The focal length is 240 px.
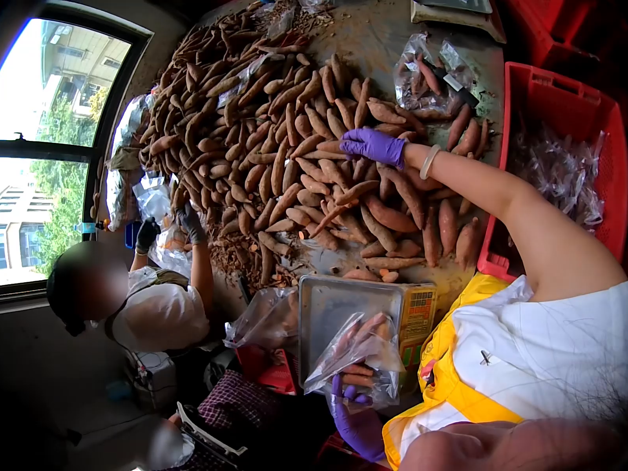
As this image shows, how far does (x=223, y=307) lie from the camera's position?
88.9 centimetres

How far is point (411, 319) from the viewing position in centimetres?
51.1

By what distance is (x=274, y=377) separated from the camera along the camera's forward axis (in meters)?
1.612

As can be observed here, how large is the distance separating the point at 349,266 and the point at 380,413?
0.384 meters

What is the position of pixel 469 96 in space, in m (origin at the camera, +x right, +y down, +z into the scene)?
(0.397, -0.367, 0.453)

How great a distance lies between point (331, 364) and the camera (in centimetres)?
45.8

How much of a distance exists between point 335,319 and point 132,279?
0.686 metres

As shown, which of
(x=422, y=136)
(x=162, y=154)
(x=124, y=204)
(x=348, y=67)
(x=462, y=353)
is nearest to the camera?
(x=462, y=353)

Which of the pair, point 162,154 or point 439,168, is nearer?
point 439,168

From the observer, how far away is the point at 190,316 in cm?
61.3

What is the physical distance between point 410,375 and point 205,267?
661 mm

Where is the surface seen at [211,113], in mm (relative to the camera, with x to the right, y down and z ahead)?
(-373, -433, 730)

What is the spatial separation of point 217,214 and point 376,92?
672 millimetres

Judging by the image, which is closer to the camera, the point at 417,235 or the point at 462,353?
the point at 462,353

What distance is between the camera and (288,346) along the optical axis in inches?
28.75

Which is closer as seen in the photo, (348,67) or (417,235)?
(417,235)

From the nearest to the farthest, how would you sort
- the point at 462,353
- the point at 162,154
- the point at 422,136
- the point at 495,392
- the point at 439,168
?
the point at 495,392, the point at 462,353, the point at 439,168, the point at 422,136, the point at 162,154

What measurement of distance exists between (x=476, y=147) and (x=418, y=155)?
0.791 ft

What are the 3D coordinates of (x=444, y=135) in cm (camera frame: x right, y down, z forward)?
(32.4, -25.5, 50.6)

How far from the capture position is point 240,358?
1.535 metres

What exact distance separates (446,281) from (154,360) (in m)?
1.911

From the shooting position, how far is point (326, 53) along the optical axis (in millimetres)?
651

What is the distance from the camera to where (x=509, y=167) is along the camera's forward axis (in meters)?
0.566
